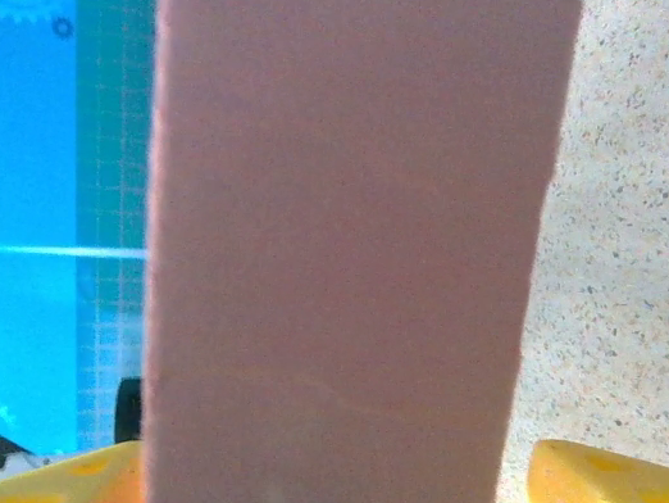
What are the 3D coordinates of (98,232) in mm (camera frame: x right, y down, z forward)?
(-367, -28, 780)

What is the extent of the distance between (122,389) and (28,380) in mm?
577

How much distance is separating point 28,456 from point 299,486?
43.8 cm

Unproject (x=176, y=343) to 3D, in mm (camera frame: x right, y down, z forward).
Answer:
(-20, 11, 62)

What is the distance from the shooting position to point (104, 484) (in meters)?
0.073

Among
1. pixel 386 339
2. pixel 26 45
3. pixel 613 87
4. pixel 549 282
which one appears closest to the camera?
pixel 386 339

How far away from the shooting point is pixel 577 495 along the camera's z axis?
74mm

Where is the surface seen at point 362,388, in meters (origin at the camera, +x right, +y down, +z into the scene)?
(0.004, 0.018, 0.066)

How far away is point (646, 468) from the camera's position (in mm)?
74

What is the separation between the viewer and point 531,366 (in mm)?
336

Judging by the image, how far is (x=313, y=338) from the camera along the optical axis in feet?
0.209

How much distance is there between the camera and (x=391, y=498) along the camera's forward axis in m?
0.069

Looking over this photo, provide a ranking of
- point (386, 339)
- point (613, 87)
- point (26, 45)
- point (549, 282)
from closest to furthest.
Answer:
1. point (386, 339)
2. point (613, 87)
3. point (549, 282)
4. point (26, 45)

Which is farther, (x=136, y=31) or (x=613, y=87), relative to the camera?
(x=136, y=31)

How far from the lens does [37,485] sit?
0.072 meters

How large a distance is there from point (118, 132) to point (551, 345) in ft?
2.298

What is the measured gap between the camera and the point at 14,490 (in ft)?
0.233

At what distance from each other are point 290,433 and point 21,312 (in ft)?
2.736

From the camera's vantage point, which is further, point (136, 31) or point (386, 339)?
point (136, 31)

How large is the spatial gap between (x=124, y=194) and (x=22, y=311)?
23.4cm

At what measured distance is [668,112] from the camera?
0.250 m

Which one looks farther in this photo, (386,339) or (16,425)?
(16,425)

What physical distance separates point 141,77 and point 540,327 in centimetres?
69.9
